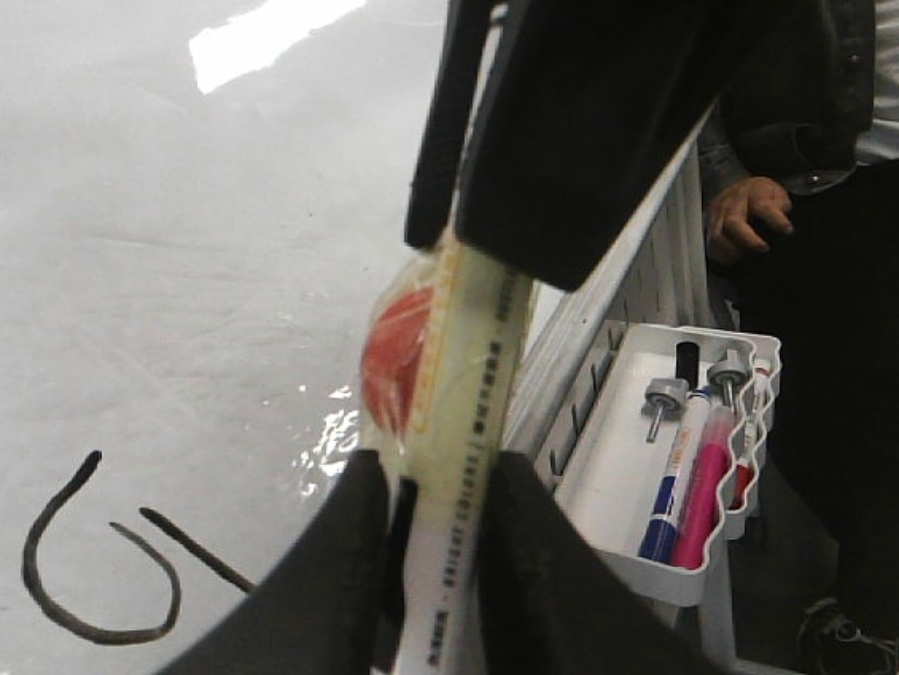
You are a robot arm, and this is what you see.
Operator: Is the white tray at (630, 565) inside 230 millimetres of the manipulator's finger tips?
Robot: no
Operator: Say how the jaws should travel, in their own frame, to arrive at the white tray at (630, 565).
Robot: 101 millimetres right, 203 millimetres down, 229 millimetres forward
